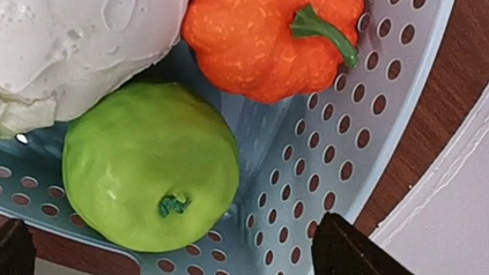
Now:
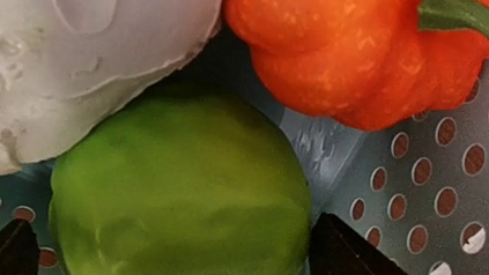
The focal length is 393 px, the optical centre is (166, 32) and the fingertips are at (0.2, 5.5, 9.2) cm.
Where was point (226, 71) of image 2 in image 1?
[181, 76]
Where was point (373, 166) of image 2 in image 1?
[284, 145]
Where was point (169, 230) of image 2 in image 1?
[153, 153]
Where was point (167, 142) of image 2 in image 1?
[149, 102]
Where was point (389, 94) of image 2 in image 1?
[276, 73]
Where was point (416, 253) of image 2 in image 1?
[313, 192]
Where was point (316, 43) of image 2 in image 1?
[232, 43]
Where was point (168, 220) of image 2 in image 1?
[152, 147]
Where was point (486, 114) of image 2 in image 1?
[350, 97]
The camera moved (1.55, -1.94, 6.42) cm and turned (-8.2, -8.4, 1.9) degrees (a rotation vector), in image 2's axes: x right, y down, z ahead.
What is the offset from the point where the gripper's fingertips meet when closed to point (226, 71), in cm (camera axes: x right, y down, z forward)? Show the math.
Same point in image 1: (181, 76)
Lens distortion: small
Corrected for the turn = (181, 76) rotated by (8.2, 8.4, -1.9) degrees = (240, 18)
Parallax in y = 18 − 71 = -53 px
Pixels from centre = 18 − 32 = -14 px
Depth = (focal length × move down − pixels from centre × move ahead) / parallax = (393 × (-1.94) − (-14) × 6.42) / (-53) = (-762.42 − (-89.88)) / (-53) = -672.54 / (-53) = 12.7 cm
Right of the camera = (x − centre x) × depth / focal length = (226 − 166) × 12.7 / 393 = 1.9 cm
Down from the camera = (y − centre y) × depth / focal length = (71 − 32) × 12.7 / 393 = 1.3 cm
Offset = (right, down, depth) − fingertips = (1.9, 1.3, 12.7) − (0.2, 5.5, 9.2) = (1.7, -4.2, 3.5) cm
Between the fingers? no
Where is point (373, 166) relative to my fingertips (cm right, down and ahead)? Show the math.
Same point in image 1: (284, 145)
Lens distortion: too large to triangulate
Depth ≈ 12.1 cm
Right of the camera ≈ 7.4 cm
Down from the camera ≈ 4.8 cm
Offset = (right, down, depth) − fingertips = (7.4, 4.8, 12.1) − (0.2, 5.5, 9.2) = (7.2, -0.7, 2.9) cm
Between the fingers? no
